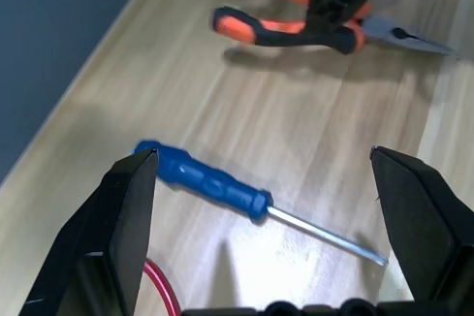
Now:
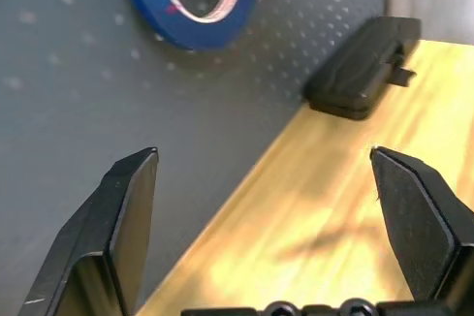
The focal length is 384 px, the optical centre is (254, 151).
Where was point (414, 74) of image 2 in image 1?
out of view
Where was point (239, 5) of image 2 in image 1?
out of view
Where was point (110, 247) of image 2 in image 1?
on the gripper
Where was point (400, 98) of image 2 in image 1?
out of view
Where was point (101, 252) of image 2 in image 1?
on the gripper
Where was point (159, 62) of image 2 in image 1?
out of view
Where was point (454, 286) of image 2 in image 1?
on the gripper
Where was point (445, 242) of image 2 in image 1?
on the gripper
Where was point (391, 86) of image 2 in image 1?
out of view
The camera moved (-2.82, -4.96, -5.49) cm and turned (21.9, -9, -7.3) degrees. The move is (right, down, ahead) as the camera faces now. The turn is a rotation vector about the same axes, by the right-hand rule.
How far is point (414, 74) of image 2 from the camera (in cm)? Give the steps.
Match in image 1: out of view, so can't triangulate
Estimated depth ~ 55.9 cm
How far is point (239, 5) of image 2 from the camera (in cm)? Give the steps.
Match in image 1: out of view, so can't triangulate
Estimated depth ~ 32.5 cm
